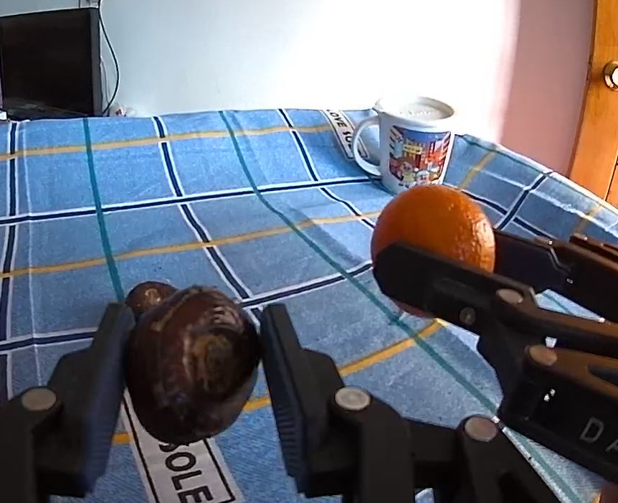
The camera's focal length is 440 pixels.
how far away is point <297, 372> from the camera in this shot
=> 0.093 m.
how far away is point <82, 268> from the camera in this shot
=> 0.281 m.
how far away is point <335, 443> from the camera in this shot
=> 0.078 m.
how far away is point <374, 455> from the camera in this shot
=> 0.071 m.
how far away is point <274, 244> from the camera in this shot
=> 0.353 m.
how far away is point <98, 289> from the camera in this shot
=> 0.264 m.
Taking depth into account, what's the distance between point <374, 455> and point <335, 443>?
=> 0.010 m.
